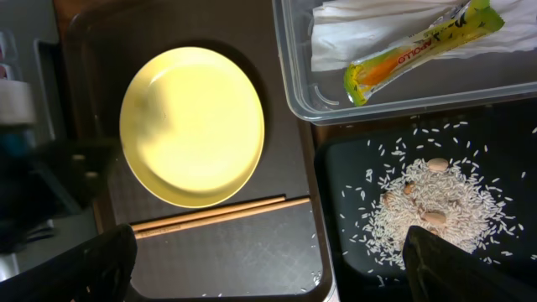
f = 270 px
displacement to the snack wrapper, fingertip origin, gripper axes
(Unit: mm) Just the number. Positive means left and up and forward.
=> -175, 75, 180
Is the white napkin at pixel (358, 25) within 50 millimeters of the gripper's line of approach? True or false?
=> false
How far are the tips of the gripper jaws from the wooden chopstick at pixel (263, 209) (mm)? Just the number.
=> 225
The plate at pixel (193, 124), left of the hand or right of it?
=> left
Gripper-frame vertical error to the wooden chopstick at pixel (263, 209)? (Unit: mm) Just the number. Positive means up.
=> -124
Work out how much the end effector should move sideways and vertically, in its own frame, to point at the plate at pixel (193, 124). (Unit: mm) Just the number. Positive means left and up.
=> 90, -38
